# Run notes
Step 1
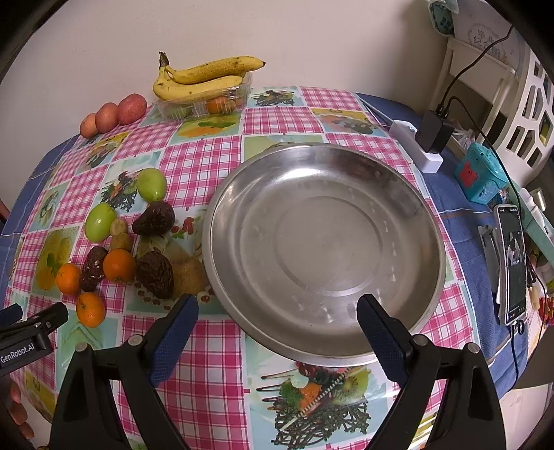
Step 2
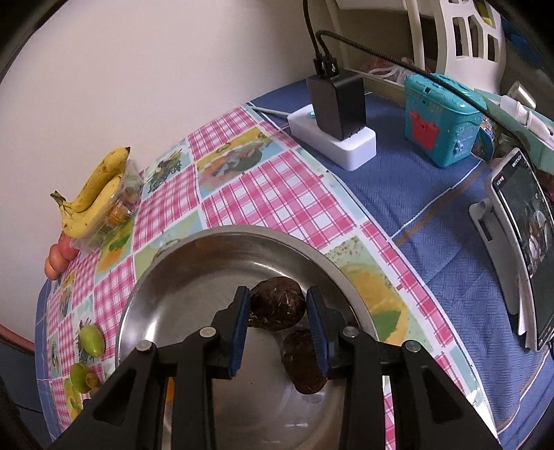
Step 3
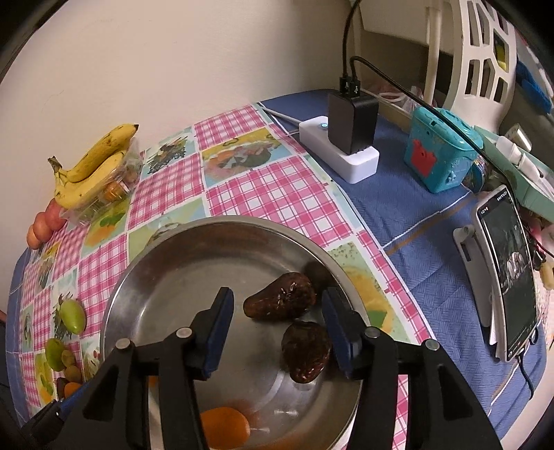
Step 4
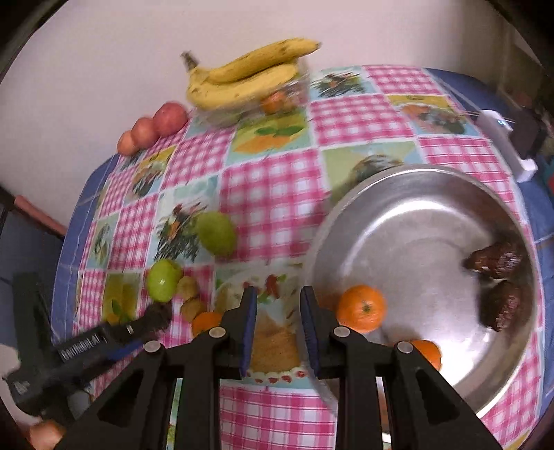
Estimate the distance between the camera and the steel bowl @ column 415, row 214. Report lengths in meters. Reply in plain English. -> 0.169 m, roughly.
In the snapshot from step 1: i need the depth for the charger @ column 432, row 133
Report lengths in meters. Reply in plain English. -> Roughly 0.232 m from the viewpoint.
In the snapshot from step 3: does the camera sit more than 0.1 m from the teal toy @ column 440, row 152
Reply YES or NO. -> YES.
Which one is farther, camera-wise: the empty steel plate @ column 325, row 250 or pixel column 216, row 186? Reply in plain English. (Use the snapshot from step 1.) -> That's pixel column 216, row 186.
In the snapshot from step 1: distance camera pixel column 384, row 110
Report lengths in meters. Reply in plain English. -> I'd estimate 0.385 m.
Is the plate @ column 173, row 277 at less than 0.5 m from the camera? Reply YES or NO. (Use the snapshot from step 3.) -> YES.
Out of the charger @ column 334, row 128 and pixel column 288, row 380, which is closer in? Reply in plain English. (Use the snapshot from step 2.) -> Pixel column 288, row 380 is the nearer one.
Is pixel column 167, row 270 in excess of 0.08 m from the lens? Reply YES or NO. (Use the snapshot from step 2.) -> YES.
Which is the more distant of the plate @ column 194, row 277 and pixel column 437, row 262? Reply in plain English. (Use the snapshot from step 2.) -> The plate @ column 194, row 277 is further away.
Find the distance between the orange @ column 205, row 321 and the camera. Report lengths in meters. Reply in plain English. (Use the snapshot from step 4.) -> Roughly 0.171 m.
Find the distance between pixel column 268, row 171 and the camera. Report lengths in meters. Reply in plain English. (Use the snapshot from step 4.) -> The camera is 0.238 m from pixel column 268, row 171.
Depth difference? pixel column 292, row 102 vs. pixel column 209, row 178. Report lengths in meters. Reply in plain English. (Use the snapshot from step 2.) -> Roughly 0.065 m farther from the camera.
